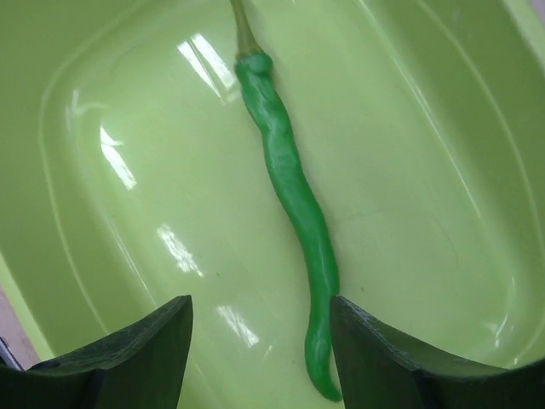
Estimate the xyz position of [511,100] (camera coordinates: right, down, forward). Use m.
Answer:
(0.125, -0.054, 0.195)

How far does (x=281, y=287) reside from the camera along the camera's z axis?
9.93 inches

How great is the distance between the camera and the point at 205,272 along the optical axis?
0.255 m

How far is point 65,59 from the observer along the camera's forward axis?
24.3cm

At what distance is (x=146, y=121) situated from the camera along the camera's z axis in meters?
0.257

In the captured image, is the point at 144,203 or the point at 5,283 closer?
the point at 5,283

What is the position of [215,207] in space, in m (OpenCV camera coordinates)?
(-0.040, 0.002, 0.255)

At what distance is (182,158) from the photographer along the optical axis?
0.256 metres

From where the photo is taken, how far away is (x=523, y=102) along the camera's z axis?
18.9cm

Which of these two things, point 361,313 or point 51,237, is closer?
point 361,313

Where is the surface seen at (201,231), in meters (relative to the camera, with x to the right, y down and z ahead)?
(-0.049, 0.019, 0.255)

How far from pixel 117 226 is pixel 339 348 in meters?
0.193

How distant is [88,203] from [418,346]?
0.776 feet

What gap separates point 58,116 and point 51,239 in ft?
0.296

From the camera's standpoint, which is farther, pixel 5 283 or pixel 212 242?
pixel 212 242

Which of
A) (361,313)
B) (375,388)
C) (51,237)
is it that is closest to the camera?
(375,388)

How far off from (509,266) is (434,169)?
3.12 inches

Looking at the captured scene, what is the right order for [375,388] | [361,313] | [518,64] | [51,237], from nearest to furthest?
1. [375,388]
2. [361,313]
3. [518,64]
4. [51,237]

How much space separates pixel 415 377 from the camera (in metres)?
0.063

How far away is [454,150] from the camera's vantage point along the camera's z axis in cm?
24.1

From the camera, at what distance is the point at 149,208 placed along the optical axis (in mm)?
258

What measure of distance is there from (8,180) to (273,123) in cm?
16.0

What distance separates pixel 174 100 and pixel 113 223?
3.79 inches
